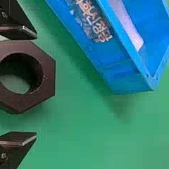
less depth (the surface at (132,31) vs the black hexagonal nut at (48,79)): The black hexagonal nut at (48,79).
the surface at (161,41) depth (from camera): 38.1 cm.
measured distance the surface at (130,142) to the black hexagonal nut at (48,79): 26.9 cm.
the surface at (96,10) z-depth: 24.4 cm.
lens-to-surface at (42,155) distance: 24.6 cm.
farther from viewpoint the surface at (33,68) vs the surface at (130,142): The surface at (130,142).
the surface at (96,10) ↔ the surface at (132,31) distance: 20.5 cm.
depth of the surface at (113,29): 24.7 cm.
